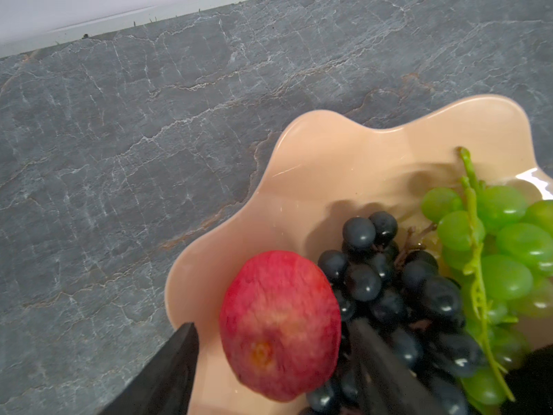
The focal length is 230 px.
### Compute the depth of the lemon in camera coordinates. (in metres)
no lemon in this image

### Give a pixel on a mottled red apple, and its distance along the optical axis in metres.
x=280, y=323, 0.094 meters

### What's the distance from my viewpoint to the spot at x=104, y=148 in metres?
about 0.192 meters

